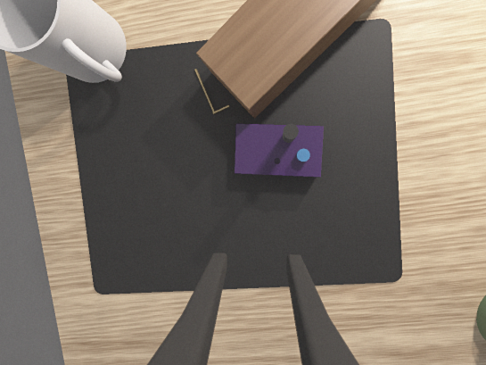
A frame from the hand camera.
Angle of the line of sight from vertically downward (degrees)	9
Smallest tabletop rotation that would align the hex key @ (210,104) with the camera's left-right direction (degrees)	66
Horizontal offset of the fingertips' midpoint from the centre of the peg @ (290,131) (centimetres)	7.6
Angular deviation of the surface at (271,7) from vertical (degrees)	90
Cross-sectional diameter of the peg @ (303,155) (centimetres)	1.4
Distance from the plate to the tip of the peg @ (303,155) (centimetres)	1.3
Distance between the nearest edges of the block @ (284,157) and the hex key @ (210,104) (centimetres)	2.7
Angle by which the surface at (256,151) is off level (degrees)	0
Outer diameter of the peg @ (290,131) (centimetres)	1.4
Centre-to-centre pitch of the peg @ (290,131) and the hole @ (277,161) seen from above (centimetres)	3.0
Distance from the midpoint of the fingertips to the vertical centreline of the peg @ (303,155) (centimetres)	6.3
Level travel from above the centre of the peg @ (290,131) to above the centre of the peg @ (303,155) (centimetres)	2.6
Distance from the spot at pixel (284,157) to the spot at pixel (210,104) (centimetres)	11.5
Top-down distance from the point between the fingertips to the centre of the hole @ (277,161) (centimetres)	4.6
